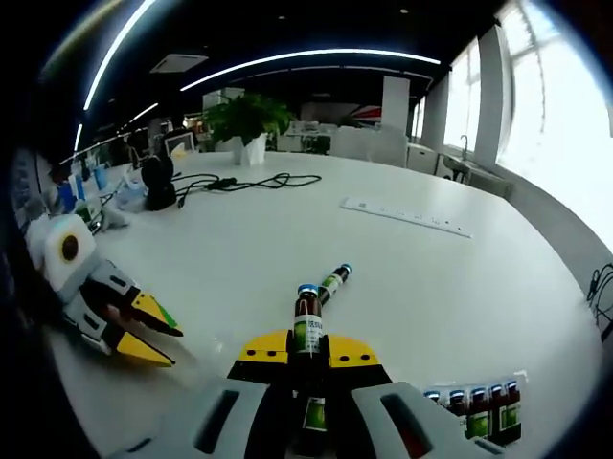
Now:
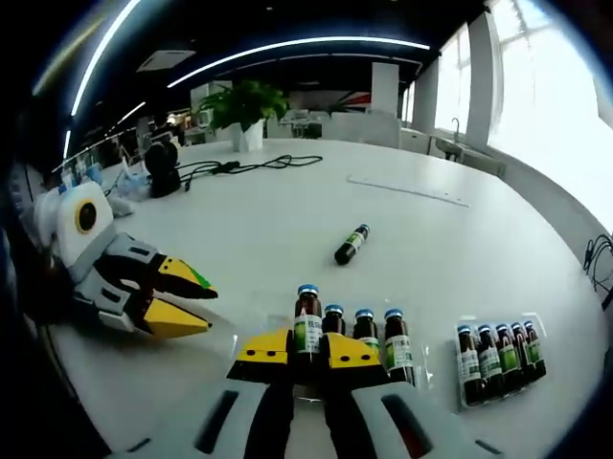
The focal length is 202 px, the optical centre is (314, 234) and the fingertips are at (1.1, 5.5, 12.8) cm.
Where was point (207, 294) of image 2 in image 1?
[174, 332]
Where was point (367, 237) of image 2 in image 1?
[347, 278]
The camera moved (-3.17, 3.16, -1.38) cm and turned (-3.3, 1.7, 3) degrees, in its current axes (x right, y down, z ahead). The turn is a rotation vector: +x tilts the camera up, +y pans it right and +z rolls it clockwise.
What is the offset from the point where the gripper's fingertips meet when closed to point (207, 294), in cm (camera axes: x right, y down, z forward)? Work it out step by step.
Same point in image 1: (174, 332)
Lens distortion: too large to triangulate
Depth: about 13.6 cm
Right of the camera: about -8.3 cm
Down from the camera: about 4.7 cm
Offset = (right, down, depth) - fingertips = (-8.3, 4.7, 13.6) - (1.1, 5.5, 12.8) = (-9.4, -0.8, 0.8) cm
Between the fingers? no
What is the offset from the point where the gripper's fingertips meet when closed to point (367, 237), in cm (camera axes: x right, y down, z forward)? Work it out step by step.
Same point in image 1: (347, 278)
Lens distortion: small
With the camera's turn undone = (347, 278) rotated by (3.3, -1.7, -3) degrees = (342, 264)
Disparity in y = 264 - 237 = 27 px
Pixels from centre = 264 - 234 = 30 px
Depth = (focal length * move down - pixels from centre * move ahead) / disparity = (202 * 3.16 - 30 * (-1.38)) / 27 = (638.32 - (-41.4)) / 27 = 679.72 / 27 = 25.2 cm
Right of the camera: about 6.7 cm
Down from the camera: about 0.5 cm
Offset = (right, down, depth) - fingertips = (6.7, 0.5, 25.2) - (1.1, 5.5, 12.8) = (5.6, -5.0, 12.4) cm
Between the fingers? no
